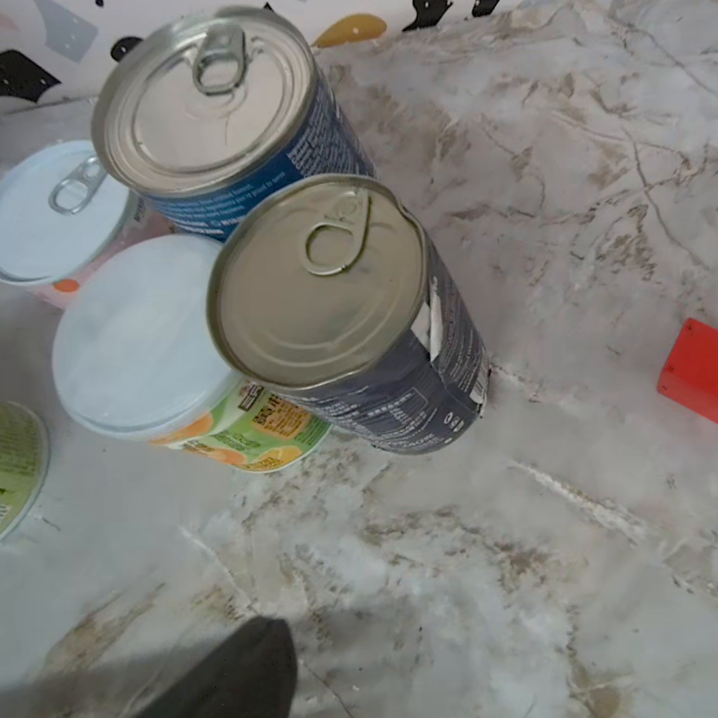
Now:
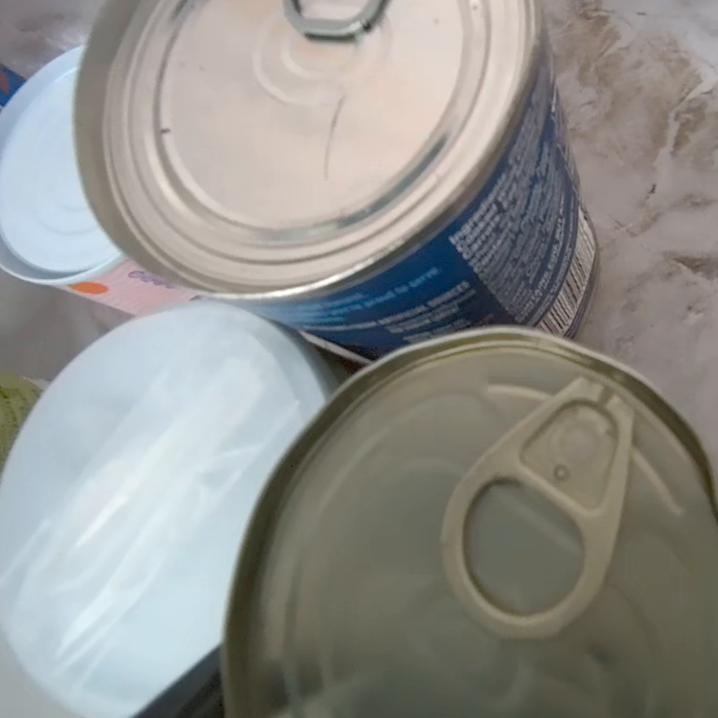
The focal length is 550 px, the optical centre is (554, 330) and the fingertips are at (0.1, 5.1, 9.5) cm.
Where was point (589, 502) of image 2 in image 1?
[354, 223]
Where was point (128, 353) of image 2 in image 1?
[118, 273]
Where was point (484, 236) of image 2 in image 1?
[305, 158]
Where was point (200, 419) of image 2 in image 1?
[170, 283]
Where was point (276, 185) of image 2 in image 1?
[201, 150]
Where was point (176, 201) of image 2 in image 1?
[152, 167]
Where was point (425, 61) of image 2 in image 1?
[266, 93]
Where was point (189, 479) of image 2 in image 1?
[170, 308]
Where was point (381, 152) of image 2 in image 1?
[250, 130]
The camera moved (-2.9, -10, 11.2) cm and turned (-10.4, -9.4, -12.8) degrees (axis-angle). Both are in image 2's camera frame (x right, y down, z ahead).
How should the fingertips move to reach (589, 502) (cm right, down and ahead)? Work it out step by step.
Match in image 1: (354, 223)
Lens distortion: small, but non-square pixels can throw off triangulation
Depth by eye ≈ 7.2 cm
Right of the camera ≈ 0.5 cm
Down from the camera ≈ 2.1 cm
From the fingertips = (right, down, depth) − fingertips = (0.5, 2.1, 7.2) − (0.1, 5.1, 9.5) = (0.4, -3.0, -2.3) cm
Between the fingers? no
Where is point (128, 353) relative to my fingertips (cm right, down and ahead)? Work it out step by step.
Match in image 1: (118, 273)
Lens distortion: small
Corrected for the turn = (118, 273) rotated by (10.4, 9.4, 12.8) degrees = (264, 99)
Shift in y = 99 − 353 = -254 px
Pixels from centre = 99 − 330 = -231 px
Depth = (focal length × move down − pixels from centre × move ahead) / shift = (550 × (-10) − (-231) × 11.2) / (-254) = (-5500 − (-2587.2)) / (-254) = -2912.8 / (-254) = 11.5 cm
Right of the camera = (x − centre x) × depth / focal length = (128 − 554) × 11.5 / 550 = -8.9 cm
Down from the camera = (y − centre y) × depth / focal length = (353 − 330) × 11.5 / 550 = 0.5 cm
From the fingertips = (right, down, depth) − fingertips = (-8.9, 0.5, 11.5) − (0.1, 5.1, 9.5) = (-9.0, -4.6, 2.0) cm
Between the fingers? no
